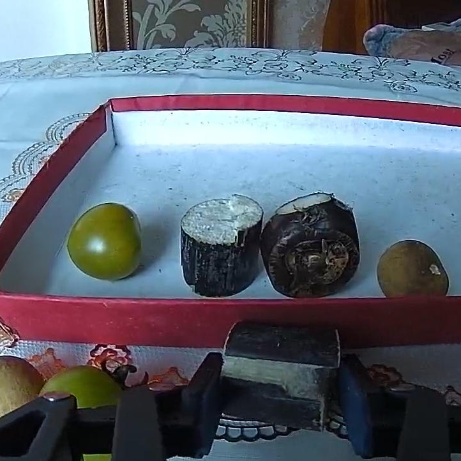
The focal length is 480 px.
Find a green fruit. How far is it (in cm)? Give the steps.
Position in the image: (103, 241)
Opposite edges: (104, 203), (104, 279)
Apparent size = 279 - 203 = 76 px
Actual size ~ 3.3 cm
Distance = focal length * actual size / apparent size = 480 * 3.3 / 76 = 20.8 cm
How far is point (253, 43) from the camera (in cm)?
99.7
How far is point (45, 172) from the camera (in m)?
0.227
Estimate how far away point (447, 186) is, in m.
0.289
